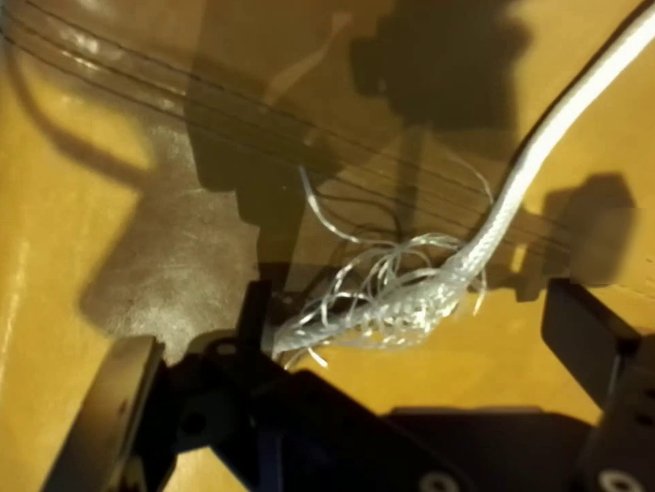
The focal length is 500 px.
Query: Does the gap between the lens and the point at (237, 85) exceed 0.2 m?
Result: no
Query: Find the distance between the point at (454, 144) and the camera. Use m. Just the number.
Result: 0.141
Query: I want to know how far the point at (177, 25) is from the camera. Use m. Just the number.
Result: 0.124
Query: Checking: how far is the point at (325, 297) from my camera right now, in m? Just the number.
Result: 0.166
